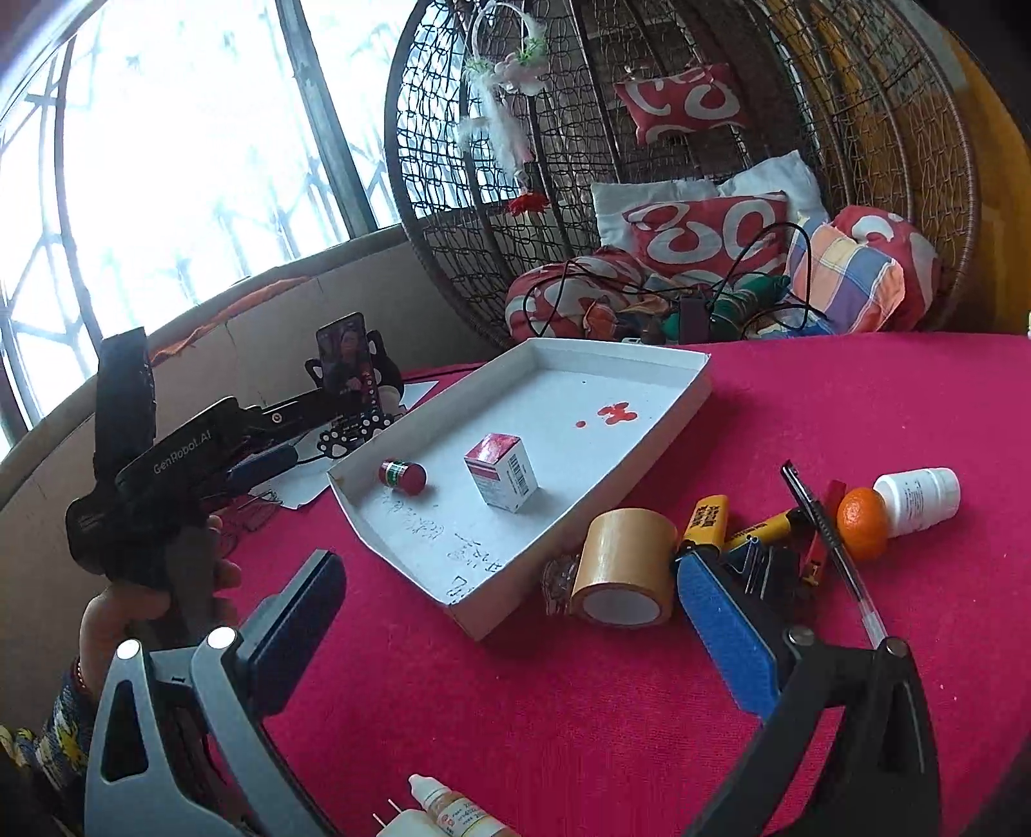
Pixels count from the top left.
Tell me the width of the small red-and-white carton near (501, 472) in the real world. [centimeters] 4.4 centimeters
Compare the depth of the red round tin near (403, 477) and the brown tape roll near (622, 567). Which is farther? The red round tin
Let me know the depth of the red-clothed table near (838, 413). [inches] 9.6 inches
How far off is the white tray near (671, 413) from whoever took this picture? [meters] 0.279 meters
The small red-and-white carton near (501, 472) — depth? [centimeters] 27.6 centimeters
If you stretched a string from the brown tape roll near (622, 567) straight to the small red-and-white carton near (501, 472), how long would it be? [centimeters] 12.6 centimeters
